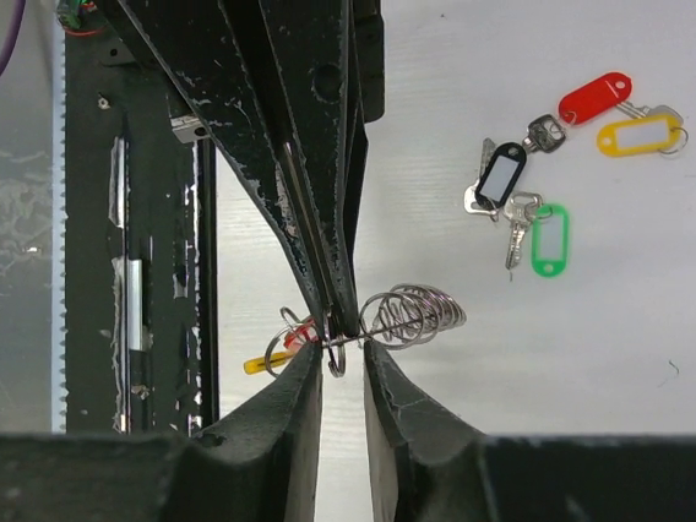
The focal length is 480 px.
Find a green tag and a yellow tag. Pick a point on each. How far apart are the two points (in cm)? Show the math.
Green tag: at (552, 223), depth ≈ 31.4 cm
Yellow tag: at (650, 134), depth ≈ 30.5 cm
Difference in the image plane ≈ 8.2 cm
Depth difference = 31.4 - 30.5 = 0.9 cm
Total distance = √(difference in the image plane² + depth difference²) = √(8.2² + 0.9²) = 8.2 cm
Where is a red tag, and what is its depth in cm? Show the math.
Pixel: (601, 94)
Opposite edges: (560, 116), (630, 79)
Apparent size = √((630 - 560)² + (116 - 79)²) = 79 px
Actual size ≈ 5.1 cm
Depth = focal length × actual size / apparent size = 480 × 5.1 / 79 = 31.0 cm
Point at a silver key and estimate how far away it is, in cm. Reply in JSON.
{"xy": [522, 205], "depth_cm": 31.8}
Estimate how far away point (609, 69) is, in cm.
31.3
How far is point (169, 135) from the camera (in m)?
0.37
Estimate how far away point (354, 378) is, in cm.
33.3
